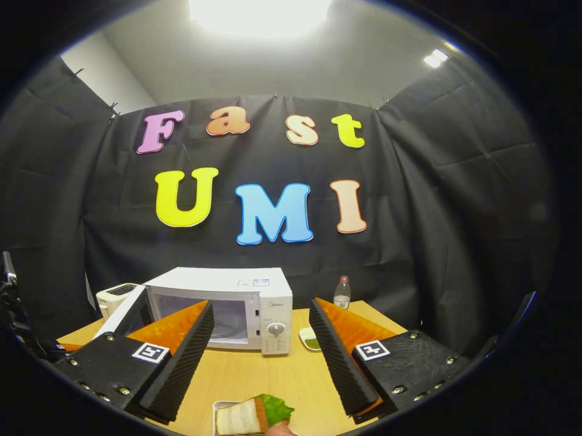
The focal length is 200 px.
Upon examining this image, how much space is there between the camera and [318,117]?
3.370 feet

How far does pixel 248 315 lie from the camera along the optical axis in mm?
432

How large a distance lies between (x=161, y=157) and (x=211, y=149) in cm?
27.2

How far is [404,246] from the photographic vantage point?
3.022ft

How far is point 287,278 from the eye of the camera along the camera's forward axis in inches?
32.78

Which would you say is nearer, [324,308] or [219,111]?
[324,308]

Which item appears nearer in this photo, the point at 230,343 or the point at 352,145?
the point at 230,343

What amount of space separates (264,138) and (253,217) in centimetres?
47.6

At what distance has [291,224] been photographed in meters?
0.877

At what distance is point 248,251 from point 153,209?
1.667 ft

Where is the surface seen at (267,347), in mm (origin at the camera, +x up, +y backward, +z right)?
(-387, -404, -47)

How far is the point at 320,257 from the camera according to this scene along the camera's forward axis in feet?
2.884

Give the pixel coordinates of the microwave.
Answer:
(239, 303)

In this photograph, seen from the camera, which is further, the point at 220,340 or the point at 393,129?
the point at 393,129

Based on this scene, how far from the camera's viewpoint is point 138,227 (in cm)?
70.6

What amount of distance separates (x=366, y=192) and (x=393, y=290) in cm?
61.4

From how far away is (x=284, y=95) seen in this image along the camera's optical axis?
1059mm

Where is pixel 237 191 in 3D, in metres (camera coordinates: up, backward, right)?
(0.137, -0.845, -0.240)
